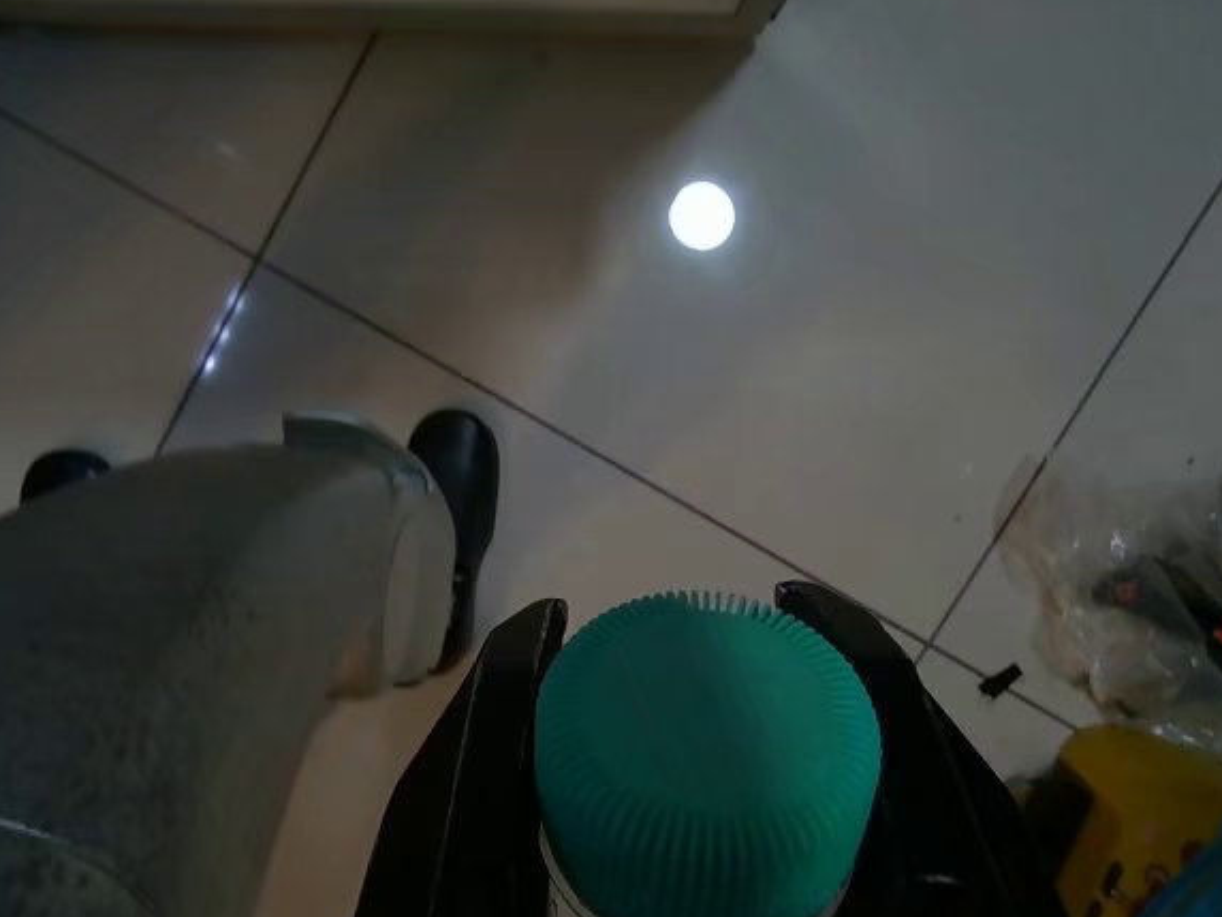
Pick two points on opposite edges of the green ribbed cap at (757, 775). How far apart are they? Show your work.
True size ≈ 2.7 cm
Edges: (537, 775), (879, 775)
Apparent size = 879 - 537 = 342 px
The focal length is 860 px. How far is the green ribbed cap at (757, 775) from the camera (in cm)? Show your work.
Distance = focal length × true size / apparent size = 860 × 2.7 / 342 = 6.8 cm
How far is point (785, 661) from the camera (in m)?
0.07
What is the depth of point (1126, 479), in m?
0.65
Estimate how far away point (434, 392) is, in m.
0.63
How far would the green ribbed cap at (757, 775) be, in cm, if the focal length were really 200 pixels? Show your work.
Distance = focal length × true size / apparent size = 200 × 2.7 / 342 = 1.6 cm
